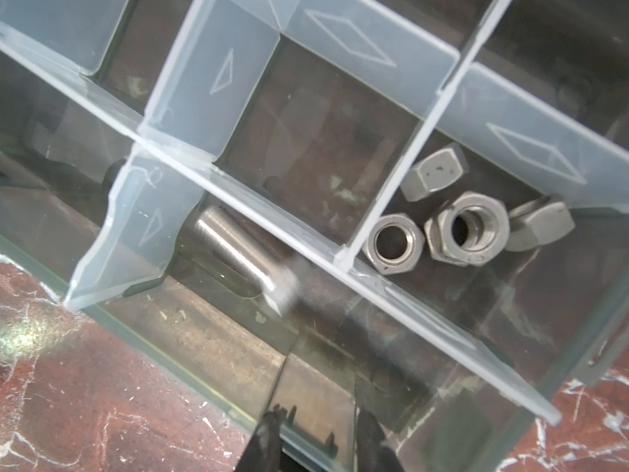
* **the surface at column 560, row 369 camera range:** 96 millimetres
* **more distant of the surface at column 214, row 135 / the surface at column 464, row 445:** the surface at column 214, row 135
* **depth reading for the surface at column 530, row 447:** 145 millimetres
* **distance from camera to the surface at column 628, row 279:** 93 millimetres
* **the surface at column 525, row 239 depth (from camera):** 118 millimetres
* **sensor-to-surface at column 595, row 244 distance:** 109 millimetres
